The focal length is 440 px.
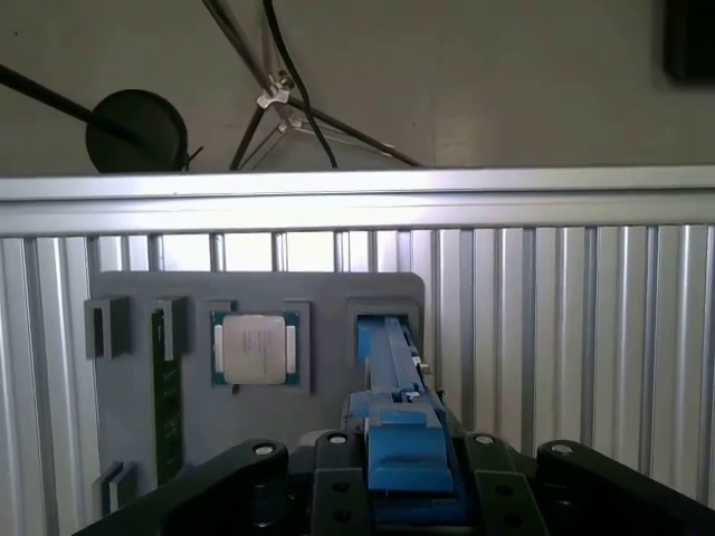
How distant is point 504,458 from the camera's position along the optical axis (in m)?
0.109

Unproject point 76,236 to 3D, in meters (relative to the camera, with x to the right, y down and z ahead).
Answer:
(-0.183, -0.025, 0.286)

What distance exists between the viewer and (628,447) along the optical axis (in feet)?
0.978

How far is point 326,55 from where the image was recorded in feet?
3.650

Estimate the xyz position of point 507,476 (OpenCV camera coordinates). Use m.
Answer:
(0.034, 0.045, 0.099)

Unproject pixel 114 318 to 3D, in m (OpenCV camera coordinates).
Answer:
(-0.144, 0.027, 0.261)

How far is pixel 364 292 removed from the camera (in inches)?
11.21

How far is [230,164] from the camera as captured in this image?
3.564ft

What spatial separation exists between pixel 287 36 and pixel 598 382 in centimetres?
111.2

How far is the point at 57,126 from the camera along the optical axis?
1.093m

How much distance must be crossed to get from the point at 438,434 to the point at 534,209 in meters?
0.223

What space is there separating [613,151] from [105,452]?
124.5 cm

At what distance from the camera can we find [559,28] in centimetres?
112.1

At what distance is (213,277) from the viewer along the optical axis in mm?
282

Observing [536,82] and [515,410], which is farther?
[536,82]

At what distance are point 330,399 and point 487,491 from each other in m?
0.195

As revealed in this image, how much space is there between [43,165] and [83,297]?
1.051 metres

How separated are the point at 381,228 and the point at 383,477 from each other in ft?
0.665

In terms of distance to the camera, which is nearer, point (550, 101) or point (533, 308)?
point (533, 308)

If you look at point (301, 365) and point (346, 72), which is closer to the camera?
point (301, 365)

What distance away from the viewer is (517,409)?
0.973 feet
